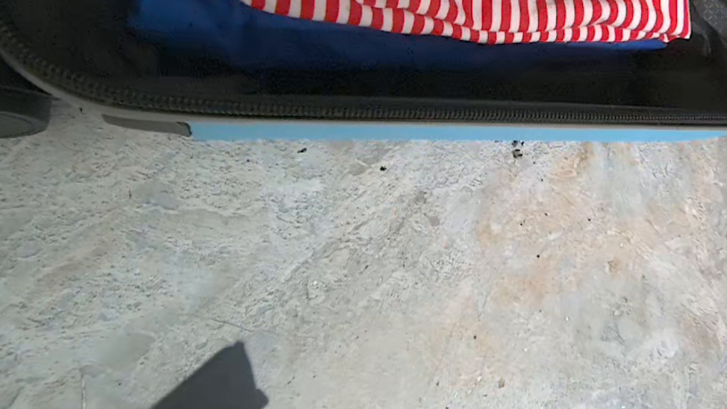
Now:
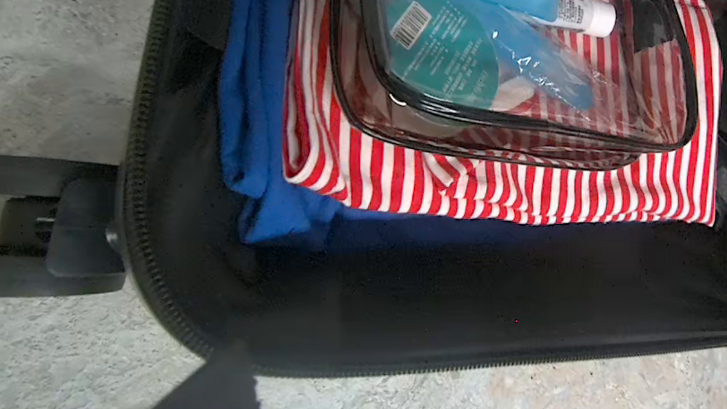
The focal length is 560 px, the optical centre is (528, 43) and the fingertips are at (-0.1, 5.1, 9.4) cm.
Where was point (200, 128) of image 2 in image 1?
out of view
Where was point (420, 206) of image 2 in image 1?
[337, 14]
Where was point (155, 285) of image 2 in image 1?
[2, 30]
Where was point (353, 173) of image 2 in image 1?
out of view
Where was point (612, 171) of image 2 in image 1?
out of view
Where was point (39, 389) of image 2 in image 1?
out of view
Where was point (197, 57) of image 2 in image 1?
out of view
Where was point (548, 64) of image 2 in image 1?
out of view
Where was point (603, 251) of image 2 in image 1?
[581, 87]
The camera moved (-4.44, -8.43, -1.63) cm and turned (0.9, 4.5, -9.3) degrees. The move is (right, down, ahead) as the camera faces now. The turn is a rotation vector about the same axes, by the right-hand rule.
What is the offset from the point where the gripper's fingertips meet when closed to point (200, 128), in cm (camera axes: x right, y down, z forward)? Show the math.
Same point in image 1: out of view, so can't triangulate
Estimated depth ~ 17.5 cm
Right of the camera ~ -10.2 cm
Down from the camera ~ 2.5 cm
From the fingertips = (right, down, depth) - fingertips = (-10.2, 2.5, 17.5) - (-0.1, 5.1, 9.4) = (-10.1, -2.6, 8.1) cm
Would the fingertips close on that exact spot? no
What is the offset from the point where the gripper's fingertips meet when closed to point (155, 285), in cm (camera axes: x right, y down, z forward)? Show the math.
Same point in image 1: (2, 30)
Lens distortion: small
Corrected for the turn = (2, 30) rotated by (-0.9, -4.5, 9.3) degrees = (-77, -57)
Disparity in y = -57 - 285 = -342 px
Pixels from centre = -57 - 43 = -100 px
Depth = (focal length * move down - pixels from centre * move ahead) / disparity = (560 * (-8.43) - (-100) * (-1.63)) / (-342) = (-4720.8 - 163) / (-342) = -4883.8 / (-342) = 14.3 cm
Right of the camera ~ -9.5 cm
Down from the camera ~ 5.7 cm
From the fingertips = (right, down, depth) - fingertips = (-9.5, 5.7, 14.3) - (-0.1, 5.1, 9.4) = (-9.4, 0.6, 4.9) cm
Would the fingertips close on that exact spot? no
